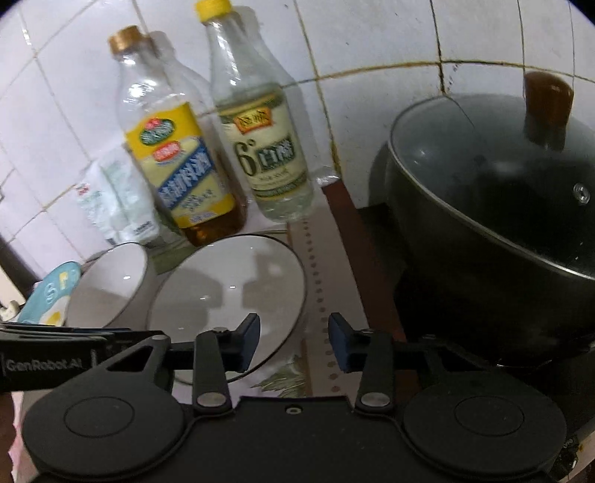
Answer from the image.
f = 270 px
point (x=130, y=342) camera distance: 5.2 in
depth reading for point (x=355, y=318): 8.1 in
range to point (x=119, y=225): 12.0 in
